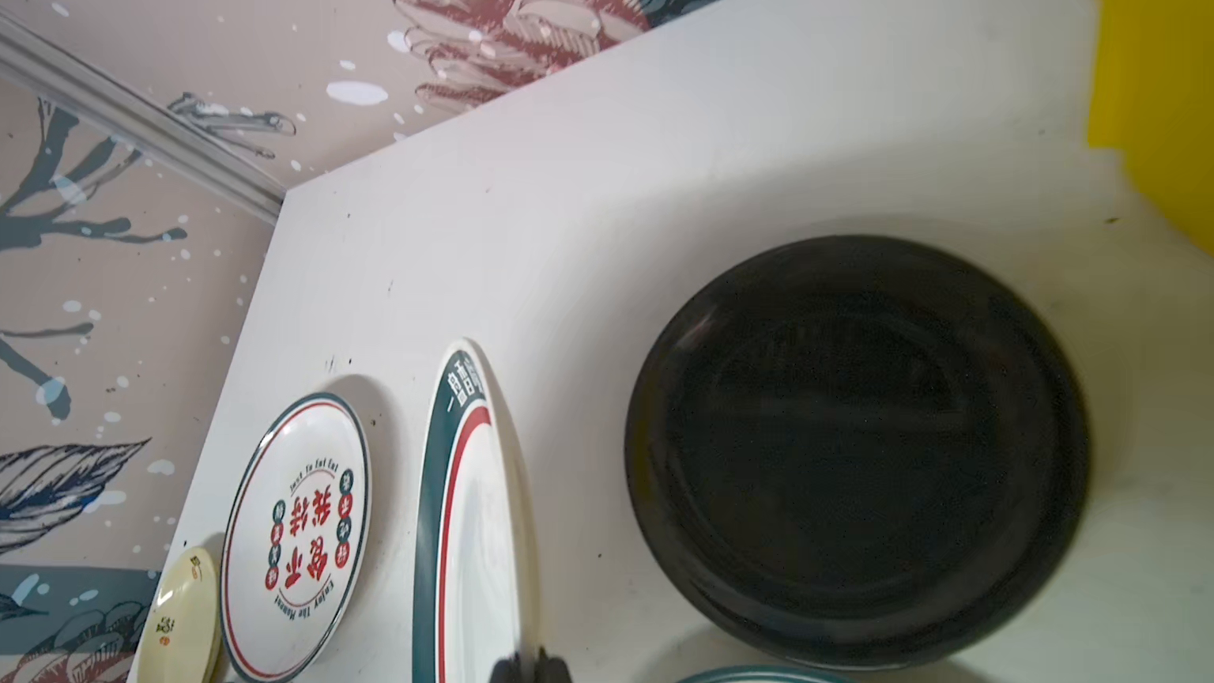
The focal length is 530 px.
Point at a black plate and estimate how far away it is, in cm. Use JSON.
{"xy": [857, 449], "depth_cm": 19.8}
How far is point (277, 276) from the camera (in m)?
0.614
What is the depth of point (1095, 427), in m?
0.163
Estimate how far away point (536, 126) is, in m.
0.386
